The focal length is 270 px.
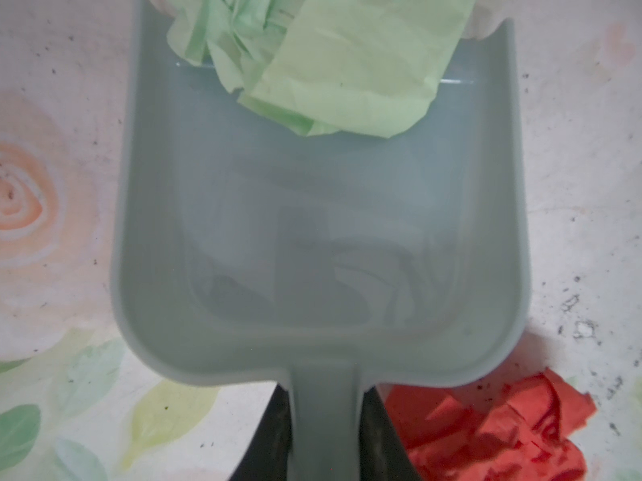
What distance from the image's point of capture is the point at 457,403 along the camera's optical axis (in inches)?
4.29

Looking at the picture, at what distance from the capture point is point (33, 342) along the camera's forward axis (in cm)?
11.5

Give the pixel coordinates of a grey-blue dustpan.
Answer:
[315,257]

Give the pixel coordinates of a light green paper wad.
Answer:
(341,75)

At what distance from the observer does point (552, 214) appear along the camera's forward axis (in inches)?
4.65

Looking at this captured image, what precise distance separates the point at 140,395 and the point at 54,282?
0.056 metres

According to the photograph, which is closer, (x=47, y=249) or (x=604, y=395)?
(x=47, y=249)

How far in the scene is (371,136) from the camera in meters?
0.096

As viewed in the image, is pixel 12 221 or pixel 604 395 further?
pixel 604 395

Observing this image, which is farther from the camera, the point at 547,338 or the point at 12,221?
the point at 547,338

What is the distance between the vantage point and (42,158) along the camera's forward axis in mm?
103

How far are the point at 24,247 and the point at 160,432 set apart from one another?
3.60 inches

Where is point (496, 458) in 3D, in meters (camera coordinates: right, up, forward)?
(0.064, -0.074, 0.099)

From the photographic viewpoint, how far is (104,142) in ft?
0.338

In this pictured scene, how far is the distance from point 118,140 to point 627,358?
0.248 metres

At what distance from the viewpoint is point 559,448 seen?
10.9 cm

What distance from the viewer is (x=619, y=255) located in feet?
0.405

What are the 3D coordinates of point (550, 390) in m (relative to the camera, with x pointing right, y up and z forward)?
(0.091, -0.056, 0.108)

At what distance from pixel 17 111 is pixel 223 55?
3.22 inches
